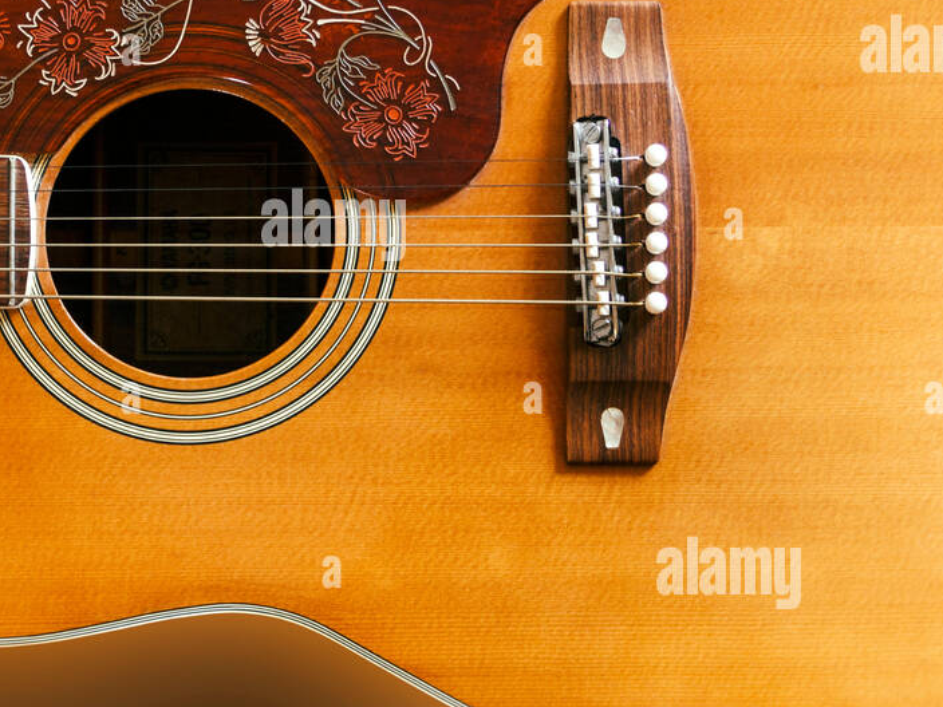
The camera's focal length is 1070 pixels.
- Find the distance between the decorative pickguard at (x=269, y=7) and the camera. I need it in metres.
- about 0.359 m
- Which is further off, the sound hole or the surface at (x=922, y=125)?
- the sound hole
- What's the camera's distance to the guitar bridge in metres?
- about 0.351 m
